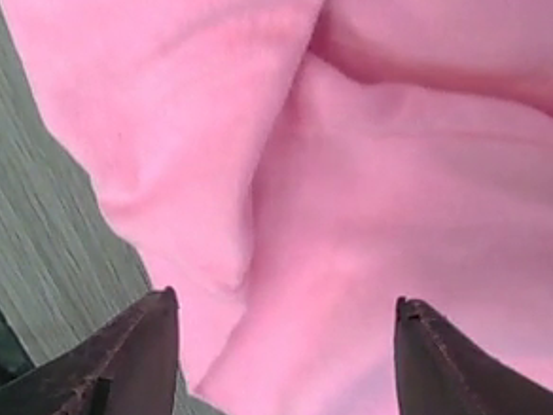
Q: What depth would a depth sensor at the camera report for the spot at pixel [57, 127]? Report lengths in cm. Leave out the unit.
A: 19.1
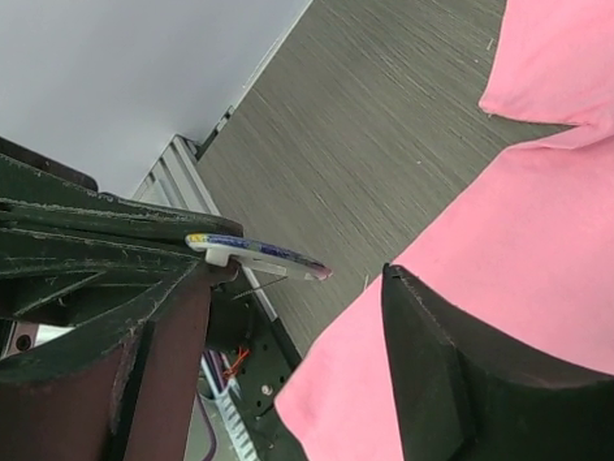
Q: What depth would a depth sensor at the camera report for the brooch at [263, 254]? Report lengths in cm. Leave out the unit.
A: 14.4
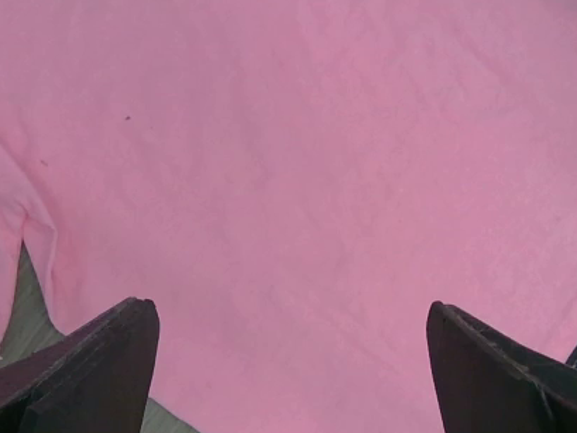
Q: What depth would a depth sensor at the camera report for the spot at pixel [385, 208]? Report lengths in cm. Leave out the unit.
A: 40.3
